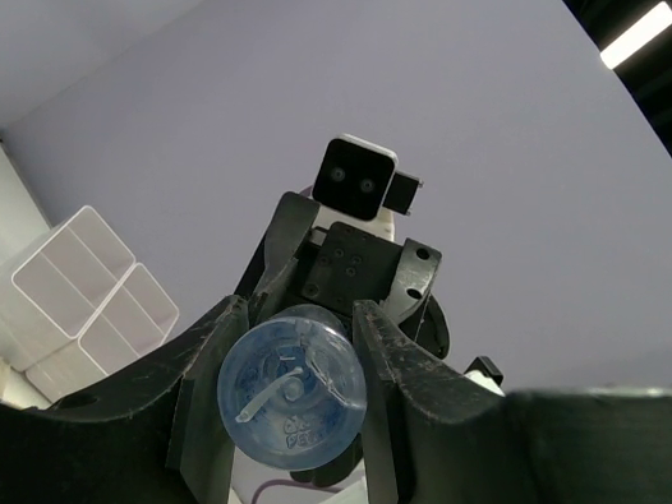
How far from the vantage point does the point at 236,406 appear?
3.94 inches

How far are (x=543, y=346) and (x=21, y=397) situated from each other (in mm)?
741

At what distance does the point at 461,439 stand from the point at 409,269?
206mm

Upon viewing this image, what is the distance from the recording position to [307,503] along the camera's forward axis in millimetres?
837

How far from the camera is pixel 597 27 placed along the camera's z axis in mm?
3131

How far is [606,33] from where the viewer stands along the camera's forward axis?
10.080ft

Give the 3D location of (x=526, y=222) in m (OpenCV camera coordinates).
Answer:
(0.316, -0.049, 0.837)

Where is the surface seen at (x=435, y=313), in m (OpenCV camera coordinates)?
(0.065, 0.040, 0.330)

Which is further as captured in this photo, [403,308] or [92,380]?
[92,380]

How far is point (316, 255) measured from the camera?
0.860ft

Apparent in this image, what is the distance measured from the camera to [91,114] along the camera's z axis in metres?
0.868

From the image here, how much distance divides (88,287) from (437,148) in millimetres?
578

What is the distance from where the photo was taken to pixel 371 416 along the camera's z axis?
0.323 feet

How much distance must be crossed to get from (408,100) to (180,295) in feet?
1.683

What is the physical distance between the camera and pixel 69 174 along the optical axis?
0.863 meters

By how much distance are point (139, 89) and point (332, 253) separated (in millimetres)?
755

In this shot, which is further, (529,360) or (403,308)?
(529,360)

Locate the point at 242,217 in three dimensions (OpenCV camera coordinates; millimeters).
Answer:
(-162, -59, 857)

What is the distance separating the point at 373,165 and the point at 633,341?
0.731 meters

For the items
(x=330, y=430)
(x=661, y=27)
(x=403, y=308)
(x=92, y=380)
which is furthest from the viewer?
(x=661, y=27)

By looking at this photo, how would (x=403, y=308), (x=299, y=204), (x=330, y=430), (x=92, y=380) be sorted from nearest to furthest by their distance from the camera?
(x=330, y=430), (x=403, y=308), (x=299, y=204), (x=92, y=380)

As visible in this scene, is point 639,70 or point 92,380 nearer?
point 92,380

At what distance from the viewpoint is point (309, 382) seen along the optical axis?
0.102m
